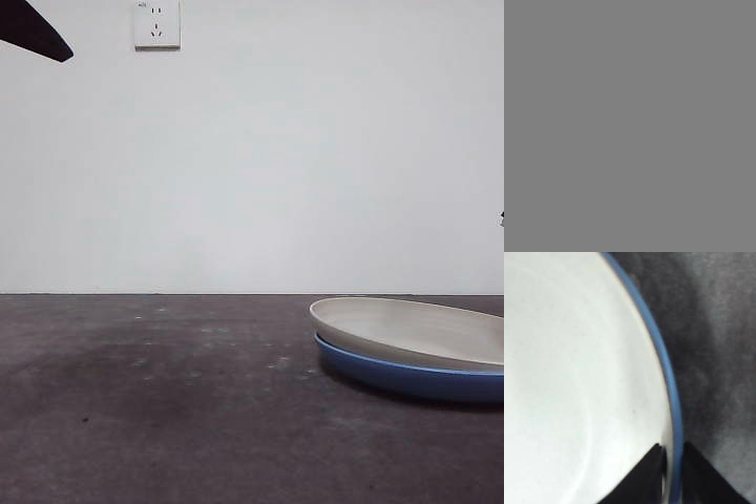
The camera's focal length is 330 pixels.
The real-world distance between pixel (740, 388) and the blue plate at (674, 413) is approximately 34 mm.
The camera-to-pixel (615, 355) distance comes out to 140 mm.
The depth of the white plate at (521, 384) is 163 mm.
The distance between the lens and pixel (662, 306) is 140 mm.
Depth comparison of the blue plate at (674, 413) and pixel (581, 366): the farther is pixel (581, 366).
